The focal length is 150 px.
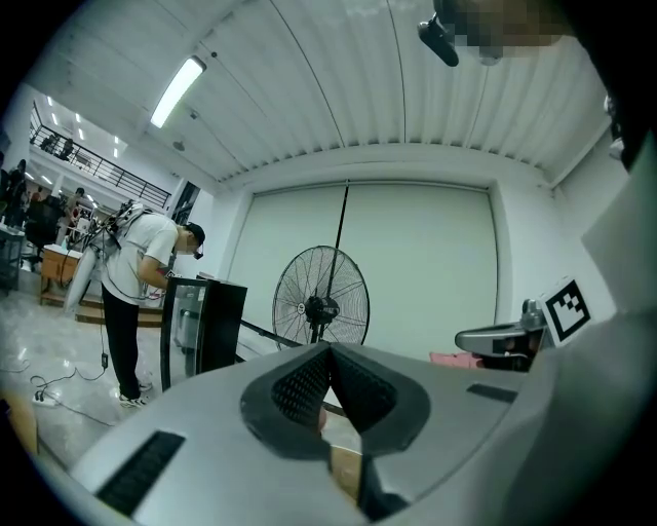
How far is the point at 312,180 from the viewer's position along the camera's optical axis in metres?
2.00

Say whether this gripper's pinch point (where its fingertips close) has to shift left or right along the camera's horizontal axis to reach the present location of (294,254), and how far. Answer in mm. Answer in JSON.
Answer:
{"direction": "left", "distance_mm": 426}

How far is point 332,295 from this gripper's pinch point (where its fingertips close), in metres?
0.80

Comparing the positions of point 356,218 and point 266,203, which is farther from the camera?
point 266,203

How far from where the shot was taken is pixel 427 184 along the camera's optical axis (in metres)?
1.47

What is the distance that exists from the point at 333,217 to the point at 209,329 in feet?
5.61

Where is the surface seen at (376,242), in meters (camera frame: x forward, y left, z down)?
(1.594, -0.526, -0.224)

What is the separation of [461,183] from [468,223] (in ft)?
1.65

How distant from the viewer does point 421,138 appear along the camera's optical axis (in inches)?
49.12

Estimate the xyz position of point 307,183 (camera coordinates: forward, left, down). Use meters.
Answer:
(2.075, 0.281, -1.166)

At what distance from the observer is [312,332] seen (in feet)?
3.01

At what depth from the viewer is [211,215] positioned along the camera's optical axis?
2.67m

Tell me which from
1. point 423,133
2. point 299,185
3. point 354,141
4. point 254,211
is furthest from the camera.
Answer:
point 254,211

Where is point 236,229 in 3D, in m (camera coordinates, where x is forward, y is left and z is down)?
(2.362, 1.524, -0.580)

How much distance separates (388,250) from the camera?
153.0cm

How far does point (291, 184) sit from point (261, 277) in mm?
1456

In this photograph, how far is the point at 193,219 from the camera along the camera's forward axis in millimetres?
3058

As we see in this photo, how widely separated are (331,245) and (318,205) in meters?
0.60

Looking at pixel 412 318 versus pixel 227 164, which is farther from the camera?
pixel 227 164

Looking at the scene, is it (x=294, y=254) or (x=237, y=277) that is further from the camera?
(x=237, y=277)

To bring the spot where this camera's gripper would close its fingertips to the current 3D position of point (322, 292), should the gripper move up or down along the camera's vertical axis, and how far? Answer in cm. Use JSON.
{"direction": "down", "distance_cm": 11.5}

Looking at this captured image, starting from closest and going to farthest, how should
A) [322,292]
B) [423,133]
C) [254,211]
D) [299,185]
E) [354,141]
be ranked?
[322,292] < [423,133] < [354,141] < [299,185] < [254,211]

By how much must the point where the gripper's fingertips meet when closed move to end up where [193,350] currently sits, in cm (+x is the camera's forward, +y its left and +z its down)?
(76.4, 103.5, 61.8)

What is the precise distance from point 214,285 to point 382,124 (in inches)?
85.90

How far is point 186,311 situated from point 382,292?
1.62 meters

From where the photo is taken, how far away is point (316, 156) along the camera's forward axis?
5.999ft

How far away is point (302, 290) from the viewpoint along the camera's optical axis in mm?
950
